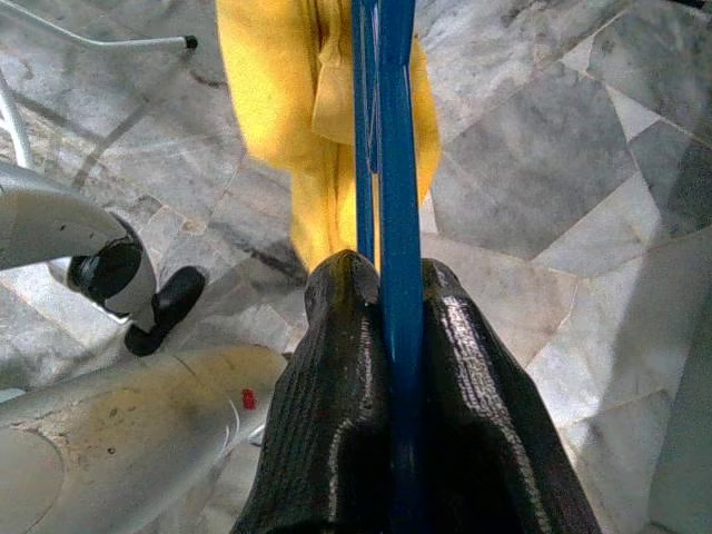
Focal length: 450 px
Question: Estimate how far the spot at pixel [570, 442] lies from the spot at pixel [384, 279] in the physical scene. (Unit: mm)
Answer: around 842 mm

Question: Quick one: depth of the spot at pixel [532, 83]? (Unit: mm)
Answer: around 954 mm

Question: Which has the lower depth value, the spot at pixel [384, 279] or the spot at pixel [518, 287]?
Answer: the spot at pixel [384, 279]

